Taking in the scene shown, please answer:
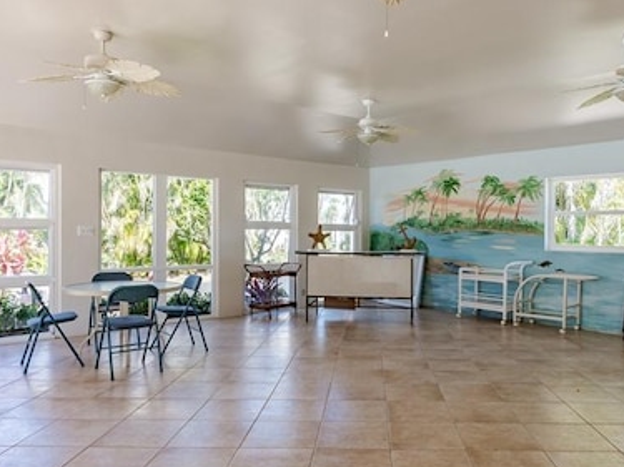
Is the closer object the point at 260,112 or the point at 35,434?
the point at 35,434

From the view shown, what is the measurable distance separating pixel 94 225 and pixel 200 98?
2052mm

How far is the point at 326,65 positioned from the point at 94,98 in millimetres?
2746

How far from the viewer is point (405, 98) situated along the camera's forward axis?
5.94 meters

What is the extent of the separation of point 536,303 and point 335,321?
2.96 metres

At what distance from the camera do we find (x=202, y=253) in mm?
7651

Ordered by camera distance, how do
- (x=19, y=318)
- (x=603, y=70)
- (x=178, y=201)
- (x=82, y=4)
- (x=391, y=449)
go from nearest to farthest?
(x=391, y=449), (x=82, y=4), (x=603, y=70), (x=19, y=318), (x=178, y=201)

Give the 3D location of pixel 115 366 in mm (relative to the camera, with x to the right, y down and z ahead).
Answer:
(-1863, 1285, 5015)

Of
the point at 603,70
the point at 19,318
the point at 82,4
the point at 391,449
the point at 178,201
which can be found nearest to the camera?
the point at 391,449

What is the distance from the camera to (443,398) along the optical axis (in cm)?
390

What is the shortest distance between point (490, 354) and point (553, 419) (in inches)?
75.9

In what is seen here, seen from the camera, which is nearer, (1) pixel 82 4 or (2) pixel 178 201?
(1) pixel 82 4

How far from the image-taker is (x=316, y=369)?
4.81 metres

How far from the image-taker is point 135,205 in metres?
7.05

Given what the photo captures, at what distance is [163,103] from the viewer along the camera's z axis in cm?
631

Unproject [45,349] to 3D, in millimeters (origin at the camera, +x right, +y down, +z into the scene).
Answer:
(-2886, 1285, 5795)

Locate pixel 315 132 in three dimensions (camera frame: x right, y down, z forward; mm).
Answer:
(75, -1468, 7538)

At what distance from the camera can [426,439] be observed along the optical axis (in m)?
3.10

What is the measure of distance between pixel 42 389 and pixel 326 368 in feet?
7.90

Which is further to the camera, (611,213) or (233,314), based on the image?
(233,314)

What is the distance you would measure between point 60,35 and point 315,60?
210 cm

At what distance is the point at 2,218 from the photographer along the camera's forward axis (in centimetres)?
605

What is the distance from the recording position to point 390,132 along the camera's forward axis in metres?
5.72
